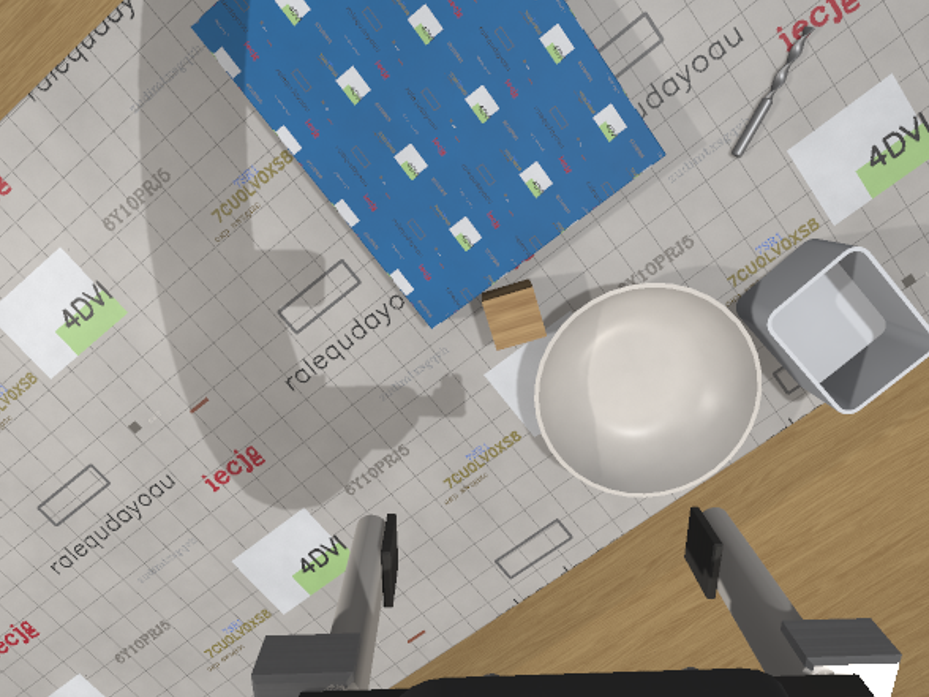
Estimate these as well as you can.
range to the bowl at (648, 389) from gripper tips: 0.306 metres
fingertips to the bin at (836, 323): 0.365 metres
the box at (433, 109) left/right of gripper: Left
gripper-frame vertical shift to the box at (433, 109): Up 0.112 metres
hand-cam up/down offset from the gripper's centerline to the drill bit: Up 0.121 metres
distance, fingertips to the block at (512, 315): 0.252 metres
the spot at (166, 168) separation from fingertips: 0.380 metres
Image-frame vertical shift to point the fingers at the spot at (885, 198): Up
